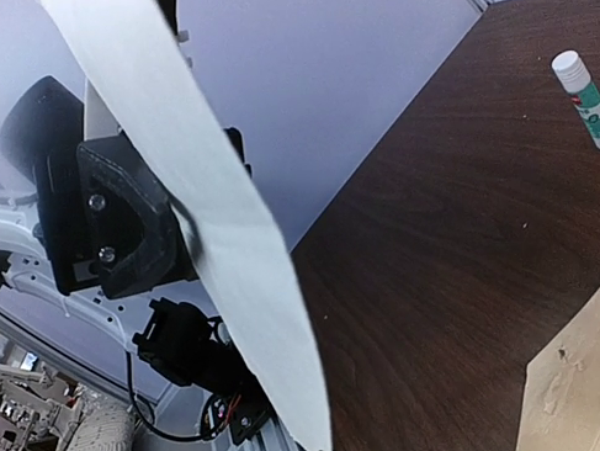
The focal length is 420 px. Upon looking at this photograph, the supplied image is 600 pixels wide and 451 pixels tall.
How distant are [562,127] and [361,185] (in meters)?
0.313

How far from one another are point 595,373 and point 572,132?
0.233 m

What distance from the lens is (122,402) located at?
69.4cm

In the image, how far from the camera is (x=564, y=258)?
0.263 meters

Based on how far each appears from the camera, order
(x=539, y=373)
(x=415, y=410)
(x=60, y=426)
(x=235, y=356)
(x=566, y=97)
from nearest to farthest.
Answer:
(x=539, y=373) < (x=415, y=410) < (x=566, y=97) < (x=235, y=356) < (x=60, y=426)

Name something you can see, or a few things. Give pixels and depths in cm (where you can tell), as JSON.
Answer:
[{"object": "letter", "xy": [187, 203]}, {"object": "glue stick", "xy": [584, 100], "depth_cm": 25.7}]

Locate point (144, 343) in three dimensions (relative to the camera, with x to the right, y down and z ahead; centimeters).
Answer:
(-17.4, 12.8, 43.0)

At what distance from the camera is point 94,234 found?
149 mm

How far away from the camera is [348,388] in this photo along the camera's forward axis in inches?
14.35

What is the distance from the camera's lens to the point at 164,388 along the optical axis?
72.1cm

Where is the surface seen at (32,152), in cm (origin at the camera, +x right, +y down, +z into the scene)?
(-15.7, -4.5, 20.9)

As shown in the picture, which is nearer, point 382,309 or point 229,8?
point 382,309

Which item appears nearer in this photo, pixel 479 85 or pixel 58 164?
pixel 58 164

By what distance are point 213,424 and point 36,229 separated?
354 millimetres

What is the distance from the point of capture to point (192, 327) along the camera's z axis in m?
0.469

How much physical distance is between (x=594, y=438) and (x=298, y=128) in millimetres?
599

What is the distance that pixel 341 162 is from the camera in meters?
0.710

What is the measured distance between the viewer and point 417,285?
379 millimetres
